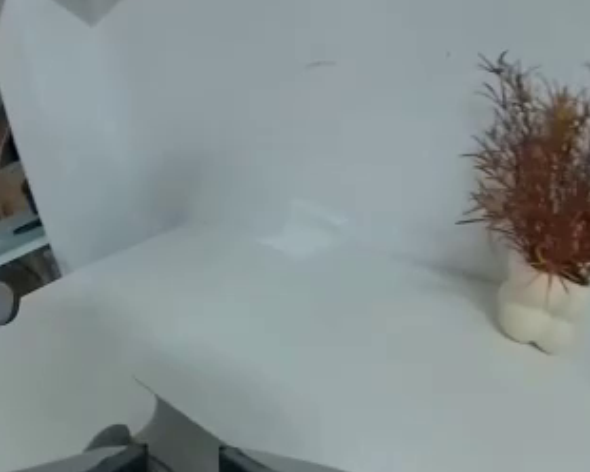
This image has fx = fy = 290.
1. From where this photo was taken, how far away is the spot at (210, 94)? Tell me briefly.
The depth is 526 mm.
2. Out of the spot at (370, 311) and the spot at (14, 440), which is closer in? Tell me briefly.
The spot at (14, 440) is nearer.
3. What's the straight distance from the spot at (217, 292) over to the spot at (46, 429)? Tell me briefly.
Somewhere around 262 mm.
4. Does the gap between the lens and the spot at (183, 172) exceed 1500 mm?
No
